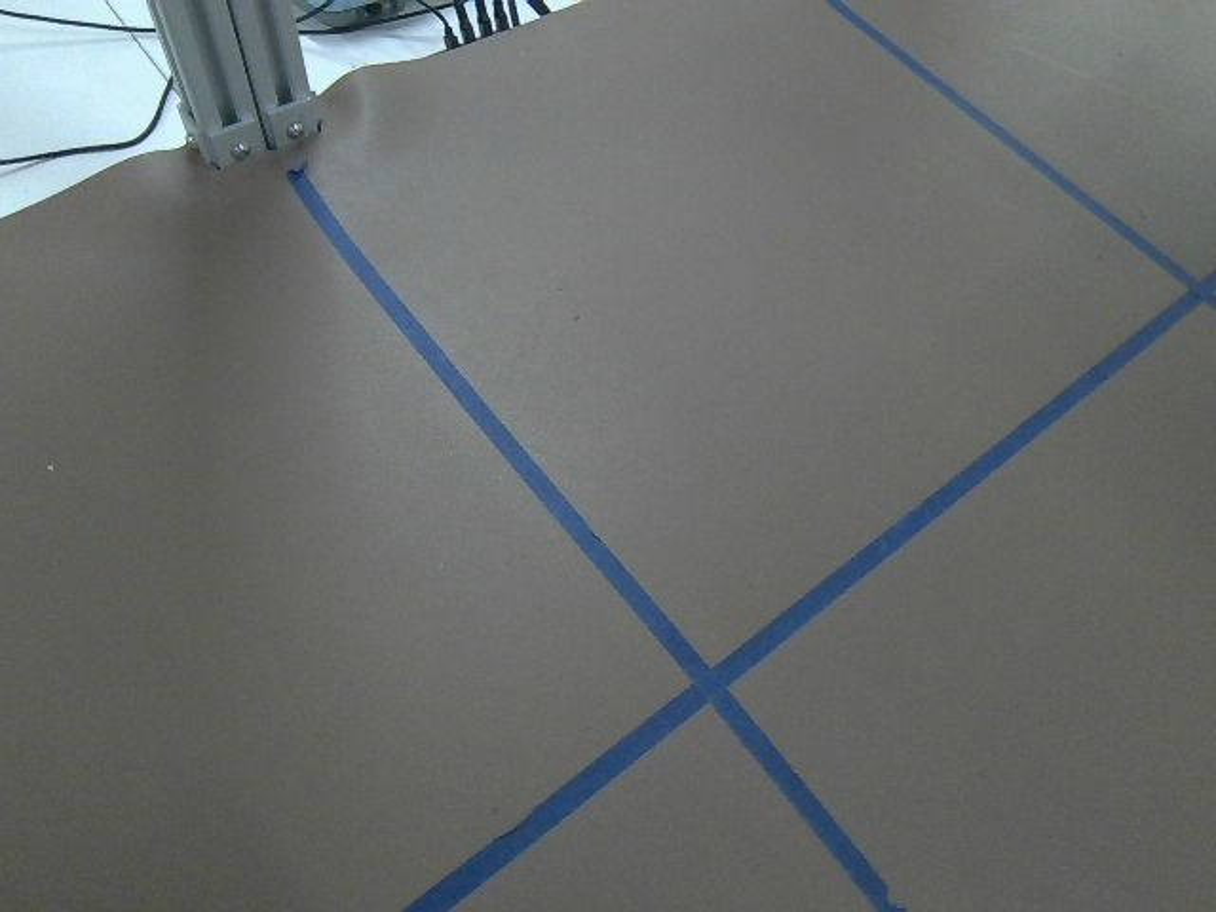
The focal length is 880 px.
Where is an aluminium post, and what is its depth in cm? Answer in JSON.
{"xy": [238, 78], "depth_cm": 44.7}
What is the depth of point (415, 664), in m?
0.359
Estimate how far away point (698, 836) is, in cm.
33.7
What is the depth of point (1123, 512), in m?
0.433
